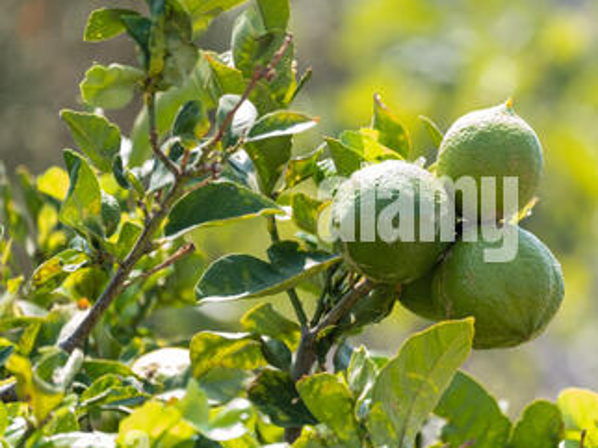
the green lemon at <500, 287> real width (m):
0.065
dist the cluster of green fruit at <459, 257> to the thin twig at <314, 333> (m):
0.089
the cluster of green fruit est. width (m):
0.113
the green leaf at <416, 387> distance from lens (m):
0.721
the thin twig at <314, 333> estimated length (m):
0.095
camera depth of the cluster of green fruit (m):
0.771
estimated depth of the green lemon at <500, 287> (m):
0.768
